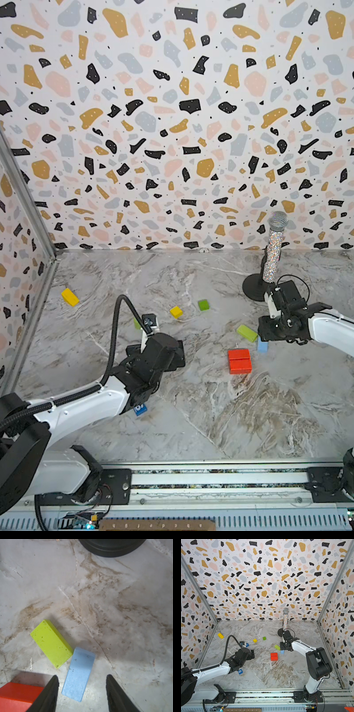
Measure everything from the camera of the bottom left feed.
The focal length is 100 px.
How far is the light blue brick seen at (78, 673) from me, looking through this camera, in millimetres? Roughly 128 millimetres from the viewpoint.
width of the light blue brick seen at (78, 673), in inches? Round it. Something like 1 inch.
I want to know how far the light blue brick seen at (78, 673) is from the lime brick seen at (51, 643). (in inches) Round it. About 2 inches, straight-line.
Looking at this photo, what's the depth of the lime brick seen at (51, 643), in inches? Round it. That's 5 inches.
